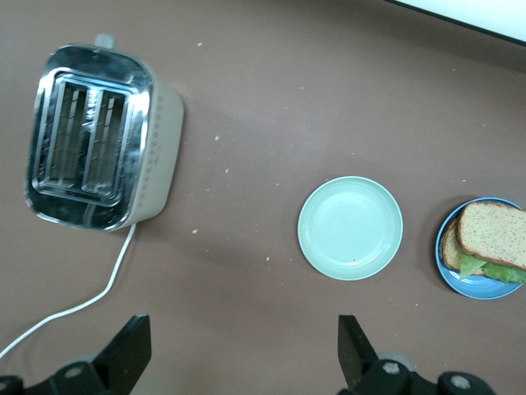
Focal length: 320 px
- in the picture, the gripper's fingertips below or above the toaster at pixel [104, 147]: below
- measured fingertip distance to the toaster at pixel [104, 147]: 15.3 inches
